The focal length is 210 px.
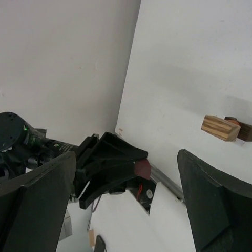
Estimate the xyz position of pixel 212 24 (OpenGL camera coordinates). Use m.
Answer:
(0.204, 0.239, -0.480)

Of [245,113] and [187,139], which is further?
[187,139]

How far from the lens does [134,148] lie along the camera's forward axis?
13.58 inches

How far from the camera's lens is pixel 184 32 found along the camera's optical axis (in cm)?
55.8

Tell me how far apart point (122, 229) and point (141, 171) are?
58.5 centimetres

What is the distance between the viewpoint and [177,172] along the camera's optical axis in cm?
56.4

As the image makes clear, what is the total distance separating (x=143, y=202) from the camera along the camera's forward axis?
696 millimetres

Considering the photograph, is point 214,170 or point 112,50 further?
point 112,50

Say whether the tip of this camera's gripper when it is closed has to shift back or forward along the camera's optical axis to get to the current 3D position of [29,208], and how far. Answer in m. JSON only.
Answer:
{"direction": "back", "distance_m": 0.064}

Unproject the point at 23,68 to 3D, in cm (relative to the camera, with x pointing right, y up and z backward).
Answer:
(-35.3, 19.8, -72.4)

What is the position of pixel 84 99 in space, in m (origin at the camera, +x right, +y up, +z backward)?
(-0.171, 0.108, -0.871)

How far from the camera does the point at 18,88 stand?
2.410 ft

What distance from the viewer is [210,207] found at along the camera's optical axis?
0.278ft

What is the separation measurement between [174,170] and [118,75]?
20.11 inches

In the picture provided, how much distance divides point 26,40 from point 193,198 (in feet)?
2.529

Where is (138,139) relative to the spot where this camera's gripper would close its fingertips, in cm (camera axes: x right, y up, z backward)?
(4.4, -2.7, -59.1)

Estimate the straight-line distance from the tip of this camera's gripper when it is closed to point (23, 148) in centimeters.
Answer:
19.3

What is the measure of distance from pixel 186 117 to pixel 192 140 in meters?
0.067

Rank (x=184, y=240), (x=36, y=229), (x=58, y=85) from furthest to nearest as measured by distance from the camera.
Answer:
(x=58, y=85) > (x=184, y=240) > (x=36, y=229)

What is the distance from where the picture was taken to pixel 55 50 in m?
0.754

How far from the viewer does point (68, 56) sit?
0.783 metres

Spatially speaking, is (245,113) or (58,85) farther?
(58,85)

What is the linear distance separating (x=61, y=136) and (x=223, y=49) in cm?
67.6

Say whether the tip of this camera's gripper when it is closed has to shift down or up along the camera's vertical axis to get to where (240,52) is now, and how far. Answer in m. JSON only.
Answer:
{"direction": "up", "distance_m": 0.173}

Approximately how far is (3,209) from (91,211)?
1115 mm

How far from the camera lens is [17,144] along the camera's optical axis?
272 mm

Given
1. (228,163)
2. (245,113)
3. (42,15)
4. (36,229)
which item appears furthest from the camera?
(42,15)
